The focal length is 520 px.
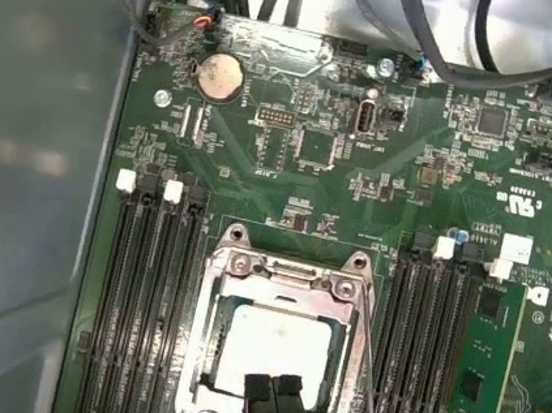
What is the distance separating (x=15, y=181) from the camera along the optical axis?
14.9cm

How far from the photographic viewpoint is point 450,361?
22.9 centimetres

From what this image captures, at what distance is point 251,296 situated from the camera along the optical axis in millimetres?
223

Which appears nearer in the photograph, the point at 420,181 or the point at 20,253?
the point at 20,253

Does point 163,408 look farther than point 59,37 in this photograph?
Yes

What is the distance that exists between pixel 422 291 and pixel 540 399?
7.2 cm

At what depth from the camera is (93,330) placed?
0.223m

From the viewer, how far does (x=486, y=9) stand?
23.9 centimetres

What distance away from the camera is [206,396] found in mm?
222

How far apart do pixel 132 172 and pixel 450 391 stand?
0.164 meters

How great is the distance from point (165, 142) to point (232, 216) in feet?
0.148

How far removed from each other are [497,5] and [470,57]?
0.029 metres

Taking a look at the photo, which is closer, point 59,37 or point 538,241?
point 59,37

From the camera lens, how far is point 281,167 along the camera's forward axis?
9.12 inches

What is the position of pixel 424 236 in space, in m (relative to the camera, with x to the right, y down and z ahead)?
(0.060, 0.012, 0.215)

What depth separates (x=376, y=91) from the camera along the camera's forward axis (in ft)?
0.732

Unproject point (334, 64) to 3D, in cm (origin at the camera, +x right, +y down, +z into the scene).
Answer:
(2.6, -6.4, 23.3)

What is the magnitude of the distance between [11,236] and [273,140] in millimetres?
118

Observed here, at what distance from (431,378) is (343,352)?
0.133ft

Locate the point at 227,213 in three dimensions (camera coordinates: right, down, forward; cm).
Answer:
(-2.2, 0.3, 23.1)

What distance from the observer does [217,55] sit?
8.87 inches
